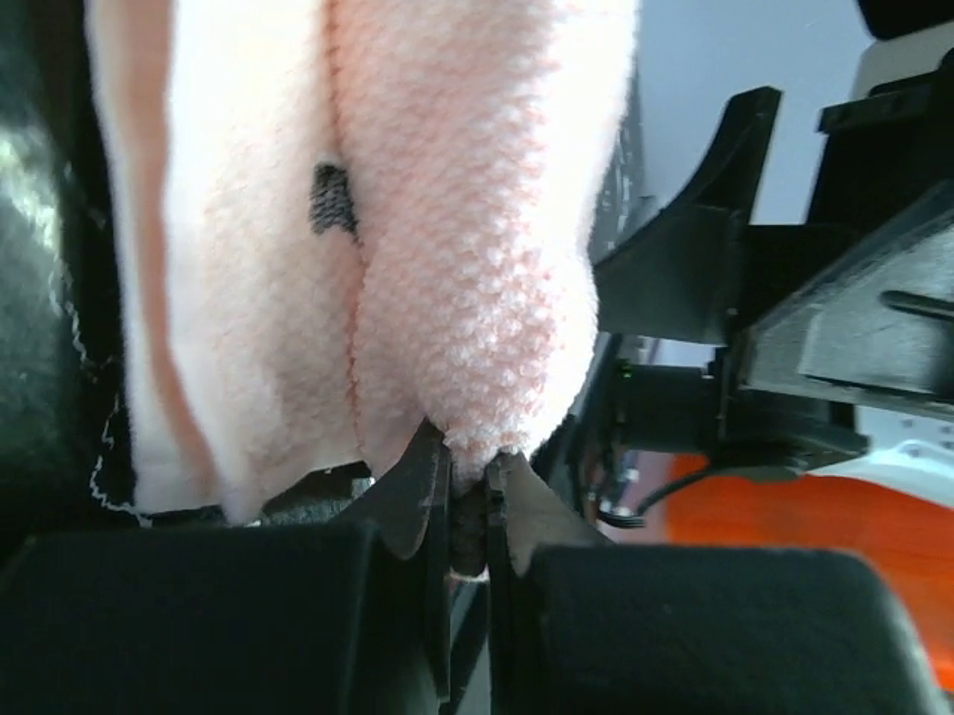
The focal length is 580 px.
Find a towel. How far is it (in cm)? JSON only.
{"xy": [355, 182], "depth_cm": 13.6}
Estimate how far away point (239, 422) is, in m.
0.117
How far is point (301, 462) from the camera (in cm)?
13.8
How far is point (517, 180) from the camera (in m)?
0.115
